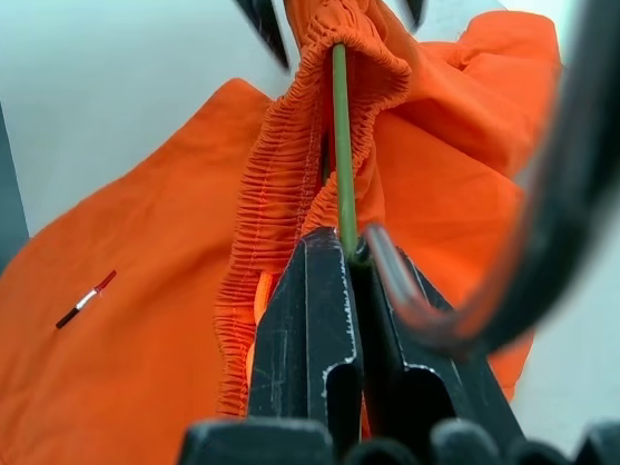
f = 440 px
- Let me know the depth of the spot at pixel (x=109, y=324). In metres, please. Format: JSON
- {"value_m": 0.208}
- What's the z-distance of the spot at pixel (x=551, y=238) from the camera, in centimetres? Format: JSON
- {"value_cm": 8.0}
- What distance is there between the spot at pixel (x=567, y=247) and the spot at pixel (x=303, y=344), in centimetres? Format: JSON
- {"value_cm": 6.6}
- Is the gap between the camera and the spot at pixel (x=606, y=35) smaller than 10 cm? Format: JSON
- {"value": true}
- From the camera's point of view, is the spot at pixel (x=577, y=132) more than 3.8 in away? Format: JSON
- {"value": false}
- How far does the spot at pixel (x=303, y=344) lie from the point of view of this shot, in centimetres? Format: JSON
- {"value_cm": 6.3}
